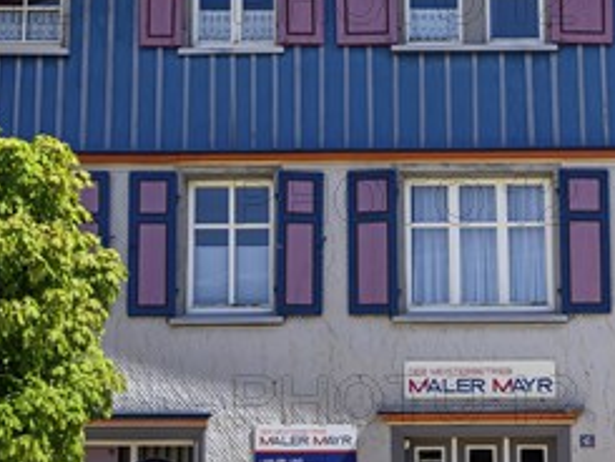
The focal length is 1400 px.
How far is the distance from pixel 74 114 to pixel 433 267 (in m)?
3.82

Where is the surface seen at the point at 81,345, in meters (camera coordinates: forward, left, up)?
(9.42, 1.47, -0.75)

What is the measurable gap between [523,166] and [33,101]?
4.84m

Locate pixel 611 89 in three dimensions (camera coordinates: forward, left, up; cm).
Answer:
(1353, -298, 140)

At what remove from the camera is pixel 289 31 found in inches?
551

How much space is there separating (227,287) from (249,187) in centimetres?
101

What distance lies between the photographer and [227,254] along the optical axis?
545 inches

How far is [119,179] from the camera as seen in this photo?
13.9 metres

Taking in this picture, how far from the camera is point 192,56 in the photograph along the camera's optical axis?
553 inches

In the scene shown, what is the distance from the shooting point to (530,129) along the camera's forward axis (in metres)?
13.5

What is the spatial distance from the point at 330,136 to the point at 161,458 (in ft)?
11.4

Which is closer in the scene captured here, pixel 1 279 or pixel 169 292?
pixel 1 279

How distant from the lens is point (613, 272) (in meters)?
13.2

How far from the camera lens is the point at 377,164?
44.5 feet

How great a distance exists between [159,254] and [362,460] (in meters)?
2.78

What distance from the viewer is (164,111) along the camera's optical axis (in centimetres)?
1398

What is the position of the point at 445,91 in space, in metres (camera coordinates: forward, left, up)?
(13.67, -1.35, 1.37)

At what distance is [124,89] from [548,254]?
448 centimetres

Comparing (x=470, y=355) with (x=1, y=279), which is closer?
(x=1, y=279)

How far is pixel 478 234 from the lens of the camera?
44.6 feet
